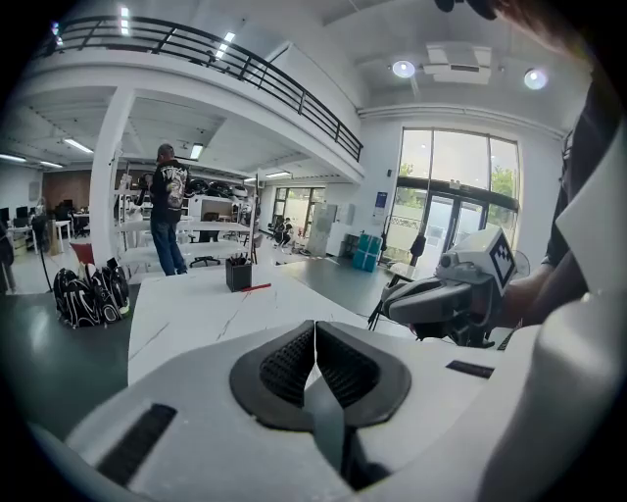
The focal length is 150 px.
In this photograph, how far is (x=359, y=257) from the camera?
144.81 inches

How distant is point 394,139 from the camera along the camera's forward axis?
11.862ft

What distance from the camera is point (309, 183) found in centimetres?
559.7

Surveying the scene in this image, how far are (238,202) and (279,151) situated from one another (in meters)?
2.314

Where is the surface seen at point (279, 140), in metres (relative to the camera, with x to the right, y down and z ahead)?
(-0.602, -1.964, 2.301)

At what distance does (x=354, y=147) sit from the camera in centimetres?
396.4

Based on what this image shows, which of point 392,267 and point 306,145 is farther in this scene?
point 306,145

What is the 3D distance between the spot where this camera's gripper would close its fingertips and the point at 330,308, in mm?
506

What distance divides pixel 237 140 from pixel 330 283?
3770 millimetres

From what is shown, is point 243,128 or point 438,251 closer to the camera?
point 243,128

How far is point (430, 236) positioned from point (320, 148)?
3.692 meters

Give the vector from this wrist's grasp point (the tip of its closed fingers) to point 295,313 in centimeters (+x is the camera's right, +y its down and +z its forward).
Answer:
(-7.2, 18.1, 40.2)

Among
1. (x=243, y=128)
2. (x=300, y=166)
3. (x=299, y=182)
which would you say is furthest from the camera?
(x=299, y=182)

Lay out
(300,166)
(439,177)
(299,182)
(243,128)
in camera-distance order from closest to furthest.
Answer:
(243,128), (439,177), (300,166), (299,182)

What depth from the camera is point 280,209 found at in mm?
6394

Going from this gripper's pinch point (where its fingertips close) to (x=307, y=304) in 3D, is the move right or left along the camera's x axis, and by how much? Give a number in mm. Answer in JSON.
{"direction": "left", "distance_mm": 32}

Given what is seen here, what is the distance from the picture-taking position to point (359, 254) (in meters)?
3.670

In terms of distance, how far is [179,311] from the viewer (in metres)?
0.368

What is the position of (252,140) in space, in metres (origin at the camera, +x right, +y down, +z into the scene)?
(-1.398, -2.498, 2.827)

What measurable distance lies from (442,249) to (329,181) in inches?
165.42

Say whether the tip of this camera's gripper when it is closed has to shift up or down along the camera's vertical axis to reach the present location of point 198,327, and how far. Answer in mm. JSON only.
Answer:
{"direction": "down", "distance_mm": 177}

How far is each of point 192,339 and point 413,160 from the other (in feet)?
17.905

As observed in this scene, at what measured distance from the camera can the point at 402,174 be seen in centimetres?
378.9

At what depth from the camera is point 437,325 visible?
145mm

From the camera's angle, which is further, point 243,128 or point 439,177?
point 439,177

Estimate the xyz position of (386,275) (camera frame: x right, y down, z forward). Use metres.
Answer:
(1.907, 0.678, 3.584)

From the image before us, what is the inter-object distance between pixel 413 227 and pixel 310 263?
312.8 centimetres
